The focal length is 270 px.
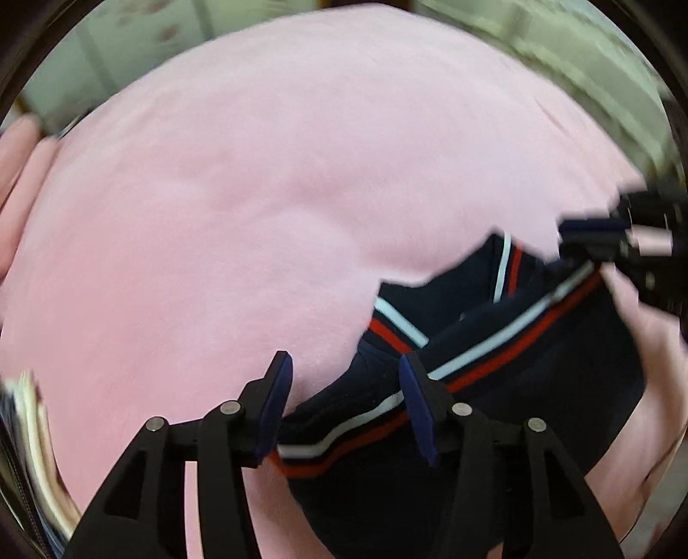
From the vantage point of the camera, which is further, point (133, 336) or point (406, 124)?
point (406, 124)

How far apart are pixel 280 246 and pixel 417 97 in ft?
1.158

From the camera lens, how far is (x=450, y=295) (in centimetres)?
22.5

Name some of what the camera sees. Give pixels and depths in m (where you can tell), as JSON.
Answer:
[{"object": "pink bedcover", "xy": [258, 215], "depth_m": 0.274}, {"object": "dark navy jacket", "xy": [538, 387]}]

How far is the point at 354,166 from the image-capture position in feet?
0.961

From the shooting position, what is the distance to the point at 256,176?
29.8cm

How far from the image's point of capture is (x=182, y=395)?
209mm

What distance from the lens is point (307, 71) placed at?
415 millimetres

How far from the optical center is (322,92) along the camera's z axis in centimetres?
36.9

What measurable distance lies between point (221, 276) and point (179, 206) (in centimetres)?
14.0

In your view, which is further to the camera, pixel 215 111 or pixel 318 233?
pixel 215 111

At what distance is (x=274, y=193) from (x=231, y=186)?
0.065m

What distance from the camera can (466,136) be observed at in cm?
31.3

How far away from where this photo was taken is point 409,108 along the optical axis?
1.116ft

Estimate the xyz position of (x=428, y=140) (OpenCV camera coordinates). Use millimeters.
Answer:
(116, -199, 308)

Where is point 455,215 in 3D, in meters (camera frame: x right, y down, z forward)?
(0.121, -0.078, 0.262)

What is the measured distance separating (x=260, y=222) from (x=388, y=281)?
15.0cm

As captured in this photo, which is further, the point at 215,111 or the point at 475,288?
the point at 215,111
